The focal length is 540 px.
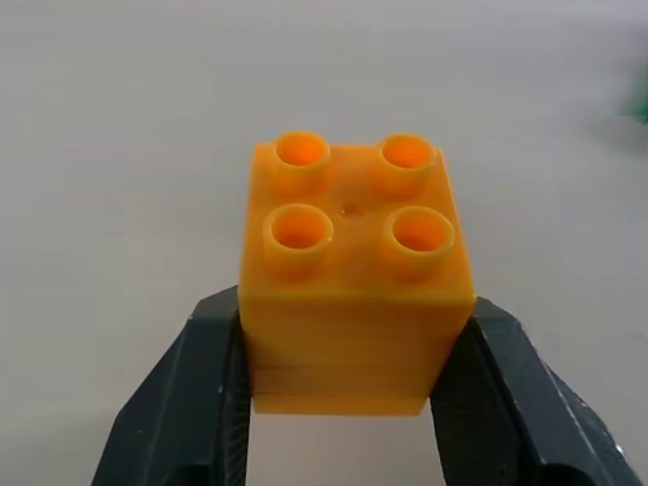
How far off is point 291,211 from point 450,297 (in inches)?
1.00

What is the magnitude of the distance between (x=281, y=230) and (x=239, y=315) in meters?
0.01

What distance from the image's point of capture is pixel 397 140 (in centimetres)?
9.0

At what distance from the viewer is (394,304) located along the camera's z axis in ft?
0.24

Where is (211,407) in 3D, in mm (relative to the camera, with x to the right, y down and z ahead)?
(-13, 20, 63)

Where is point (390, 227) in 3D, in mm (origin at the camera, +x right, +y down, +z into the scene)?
(9, -2, 77)

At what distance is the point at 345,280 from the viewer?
0.246 ft

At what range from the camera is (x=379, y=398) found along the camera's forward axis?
8.9 cm

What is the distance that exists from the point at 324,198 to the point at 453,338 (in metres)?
0.03

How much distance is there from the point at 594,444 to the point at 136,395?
0.06m

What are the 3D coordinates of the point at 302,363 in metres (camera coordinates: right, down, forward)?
(-0.003, 0.019, 0.084)

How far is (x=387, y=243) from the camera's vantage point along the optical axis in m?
0.07

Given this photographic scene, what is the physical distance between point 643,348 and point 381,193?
0.312 feet

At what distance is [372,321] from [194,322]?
2.6 cm

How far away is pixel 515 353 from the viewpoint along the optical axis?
73 millimetres

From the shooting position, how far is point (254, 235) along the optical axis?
81 mm

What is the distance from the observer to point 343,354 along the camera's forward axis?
82mm

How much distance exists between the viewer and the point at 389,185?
0.282ft
